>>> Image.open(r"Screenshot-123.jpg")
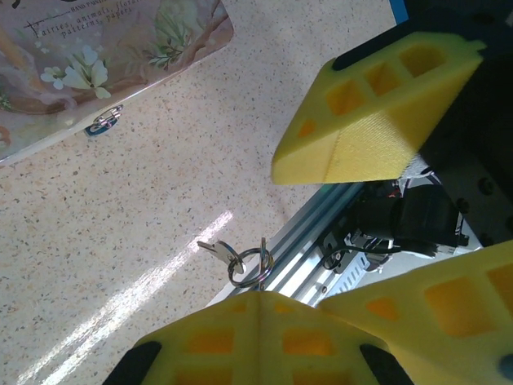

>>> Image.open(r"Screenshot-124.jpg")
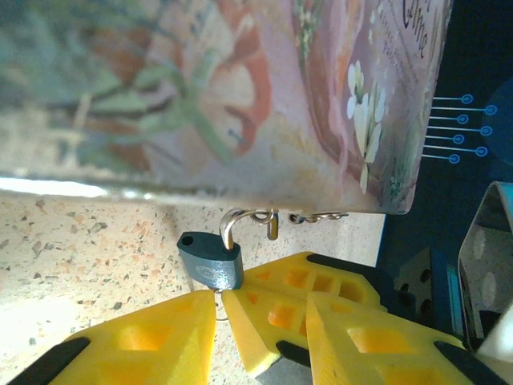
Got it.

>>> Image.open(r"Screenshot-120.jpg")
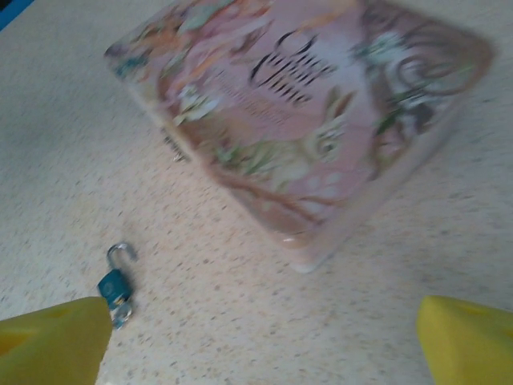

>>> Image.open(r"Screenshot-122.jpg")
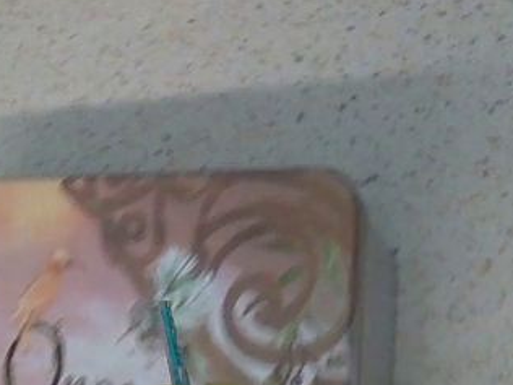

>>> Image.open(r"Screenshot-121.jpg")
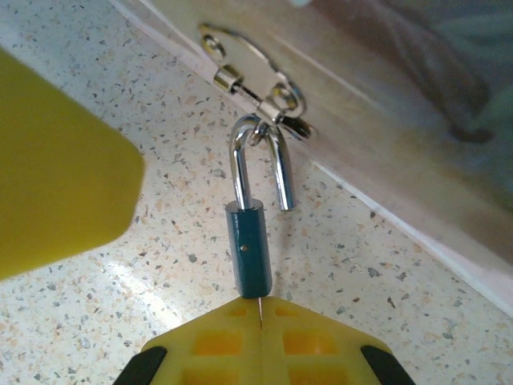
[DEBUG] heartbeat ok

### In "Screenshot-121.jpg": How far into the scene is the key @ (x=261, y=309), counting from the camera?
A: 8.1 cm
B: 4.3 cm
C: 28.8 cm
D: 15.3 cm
A

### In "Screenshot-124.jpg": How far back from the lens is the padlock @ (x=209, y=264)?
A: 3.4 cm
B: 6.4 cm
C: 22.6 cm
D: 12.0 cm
D

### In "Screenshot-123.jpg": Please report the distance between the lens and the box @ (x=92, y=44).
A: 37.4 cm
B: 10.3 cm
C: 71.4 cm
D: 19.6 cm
D

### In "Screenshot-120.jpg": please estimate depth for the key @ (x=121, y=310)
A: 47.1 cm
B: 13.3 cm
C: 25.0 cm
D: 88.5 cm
C

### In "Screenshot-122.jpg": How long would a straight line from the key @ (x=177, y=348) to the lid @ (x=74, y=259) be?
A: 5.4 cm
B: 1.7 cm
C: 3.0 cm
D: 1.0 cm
A

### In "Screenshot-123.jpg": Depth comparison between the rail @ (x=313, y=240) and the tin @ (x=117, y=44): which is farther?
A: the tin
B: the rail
B

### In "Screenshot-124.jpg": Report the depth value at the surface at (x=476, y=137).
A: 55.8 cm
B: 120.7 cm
A

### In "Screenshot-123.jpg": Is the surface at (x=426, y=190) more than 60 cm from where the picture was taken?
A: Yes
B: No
B

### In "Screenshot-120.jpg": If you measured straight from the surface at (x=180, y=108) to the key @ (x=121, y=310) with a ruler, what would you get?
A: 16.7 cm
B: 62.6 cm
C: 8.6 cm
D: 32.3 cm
A

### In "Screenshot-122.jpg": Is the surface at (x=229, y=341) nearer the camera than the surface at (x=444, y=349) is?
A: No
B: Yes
B

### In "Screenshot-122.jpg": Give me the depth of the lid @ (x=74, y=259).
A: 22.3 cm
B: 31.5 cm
A

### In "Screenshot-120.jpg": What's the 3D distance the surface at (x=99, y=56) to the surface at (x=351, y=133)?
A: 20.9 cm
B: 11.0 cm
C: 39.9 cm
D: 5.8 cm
C

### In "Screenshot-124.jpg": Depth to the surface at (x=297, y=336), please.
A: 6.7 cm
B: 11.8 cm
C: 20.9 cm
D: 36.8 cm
B

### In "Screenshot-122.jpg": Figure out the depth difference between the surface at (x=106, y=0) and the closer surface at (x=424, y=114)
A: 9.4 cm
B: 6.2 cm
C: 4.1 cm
A

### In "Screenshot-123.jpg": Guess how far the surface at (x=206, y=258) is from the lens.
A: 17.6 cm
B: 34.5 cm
B

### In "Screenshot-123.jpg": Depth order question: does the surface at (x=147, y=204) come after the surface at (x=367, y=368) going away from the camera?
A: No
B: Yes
B

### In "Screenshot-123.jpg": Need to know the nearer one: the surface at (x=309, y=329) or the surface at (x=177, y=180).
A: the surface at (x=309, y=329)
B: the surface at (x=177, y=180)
A

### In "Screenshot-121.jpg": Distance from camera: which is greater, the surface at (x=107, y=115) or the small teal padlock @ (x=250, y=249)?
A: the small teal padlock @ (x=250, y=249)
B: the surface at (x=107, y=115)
B

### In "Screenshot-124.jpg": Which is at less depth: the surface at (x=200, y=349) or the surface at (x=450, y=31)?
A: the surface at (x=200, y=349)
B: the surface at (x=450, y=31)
A

